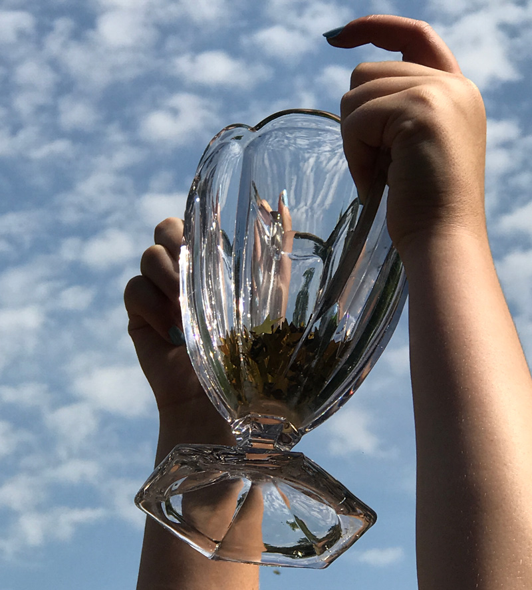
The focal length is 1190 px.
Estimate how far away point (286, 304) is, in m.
0.63
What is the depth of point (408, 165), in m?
0.61
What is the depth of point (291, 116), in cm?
67.1
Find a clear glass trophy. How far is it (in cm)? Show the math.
Pixel: (275, 339)
Endpoints: (252, 562), (302, 110)
Size in pixels = sqrt((302 - 252)^2 + (562 - 110)^2) = 455 px
Physical size: about 24.5 cm
Distance = focal length * physical size / size in pixels = 1190 * 24.5 / 455 = 64.1 cm
